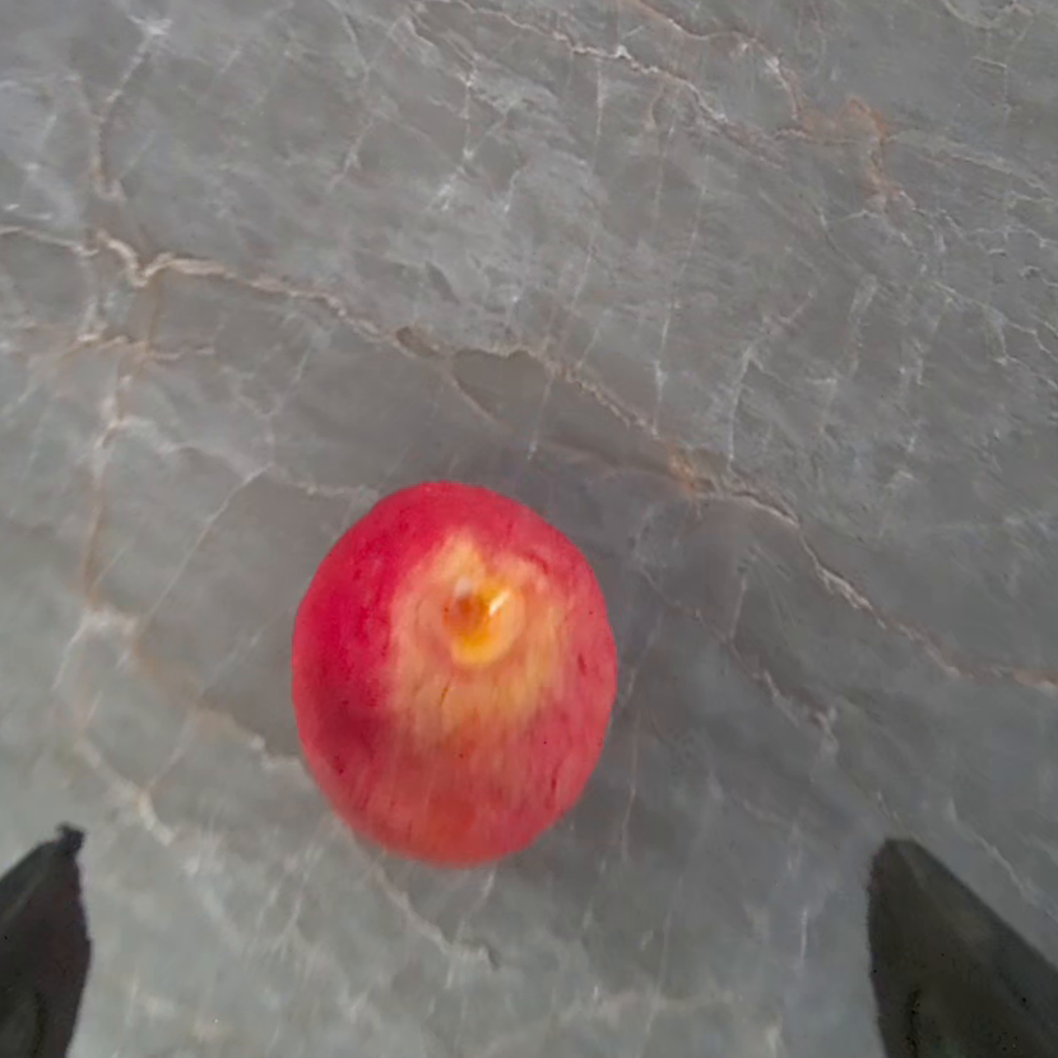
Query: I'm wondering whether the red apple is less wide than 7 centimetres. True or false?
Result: true
